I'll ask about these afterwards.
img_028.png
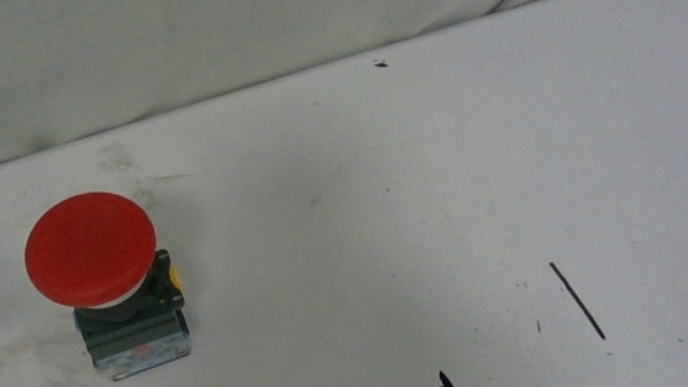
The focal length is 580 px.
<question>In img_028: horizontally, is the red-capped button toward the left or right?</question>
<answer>left</answer>
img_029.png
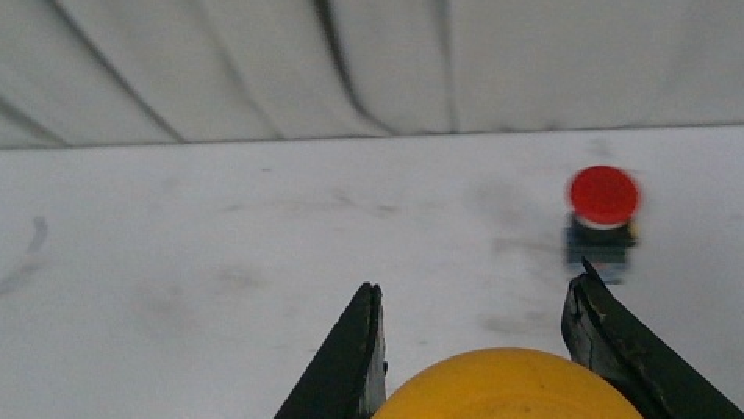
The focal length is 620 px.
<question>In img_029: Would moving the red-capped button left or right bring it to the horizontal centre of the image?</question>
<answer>left</answer>
